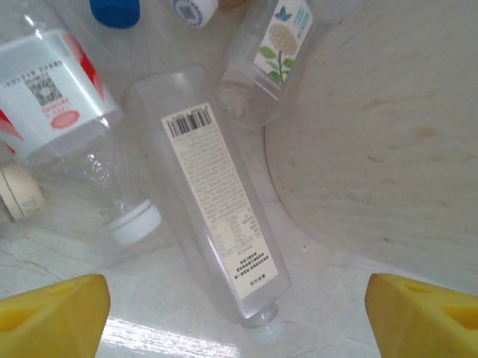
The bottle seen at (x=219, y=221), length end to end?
Best guess, 0.182 meters.

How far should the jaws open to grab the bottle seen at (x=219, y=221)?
Roughly 0.062 meters.

